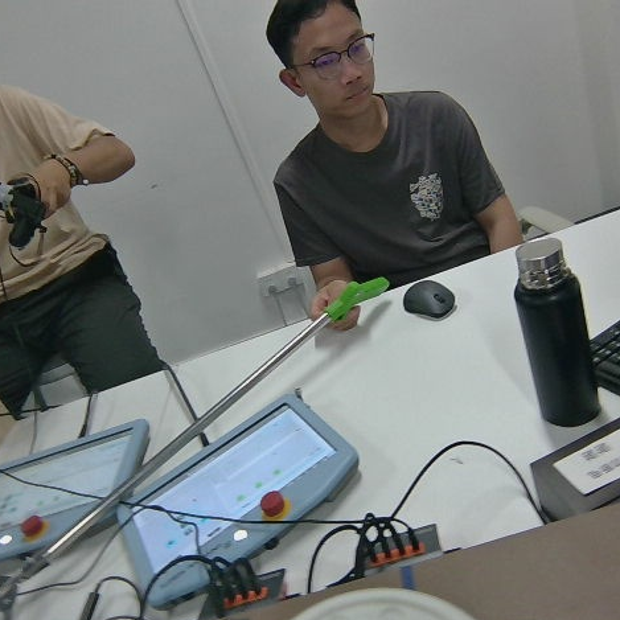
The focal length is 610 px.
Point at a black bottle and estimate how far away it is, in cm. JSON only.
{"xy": [550, 304], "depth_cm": 63.1}
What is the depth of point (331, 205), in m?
1.348
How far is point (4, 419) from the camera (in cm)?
119.2
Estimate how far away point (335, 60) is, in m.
1.144
